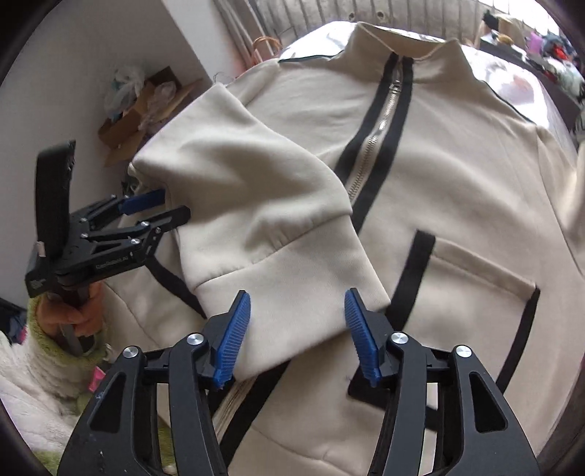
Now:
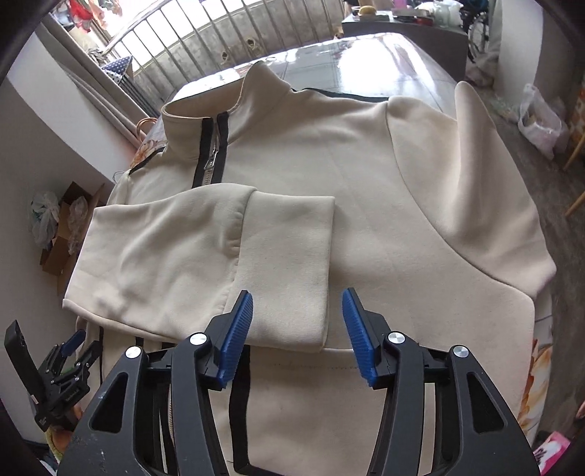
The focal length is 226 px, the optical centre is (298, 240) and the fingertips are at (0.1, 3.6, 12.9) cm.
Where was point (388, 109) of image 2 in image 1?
[537, 131]
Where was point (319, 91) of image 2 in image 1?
[490, 88]
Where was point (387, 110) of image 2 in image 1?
[536, 131]
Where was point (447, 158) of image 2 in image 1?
[565, 185]
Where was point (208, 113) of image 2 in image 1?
[398, 50]
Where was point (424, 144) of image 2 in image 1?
[554, 168]
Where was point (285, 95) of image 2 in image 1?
[468, 76]
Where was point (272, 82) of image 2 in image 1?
[463, 61]
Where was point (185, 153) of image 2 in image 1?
[365, 68]
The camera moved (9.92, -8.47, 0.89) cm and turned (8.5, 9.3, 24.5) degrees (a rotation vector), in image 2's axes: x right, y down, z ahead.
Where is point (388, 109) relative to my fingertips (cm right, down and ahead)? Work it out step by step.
Same point in image 1: (537, 131)
Lens distortion: too large to triangulate
Depth ~ 18.0 cm
Right of the camera ~ 8.9 cm
Down from the camera ~ -12.8 cm
From the fingertips = (right, down, depth) - fingertips = (8.9, -12.8, 18.0) - (0.1, 3.6, 12.9) = (8.8, -16.4, 5.1) cm
If I closed now, would that point be between the fingertips? no
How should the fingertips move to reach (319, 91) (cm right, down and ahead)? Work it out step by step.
Same point in image 1: (490, 88)
Lens distortion: too large to triangulate
Depth ~ 21.9 cm
Right of the camera ~ 2.4 cm
Down from the camera ~ -17.3 cm
From the fingertips = (right, down, depth) - fingertips = (2.4, -17.3, 21.9) - (0.1, 3.6, 12.9) = (2.3, -20.9, 9.0) cm
If I closed now, would that point be between the fingertips? no
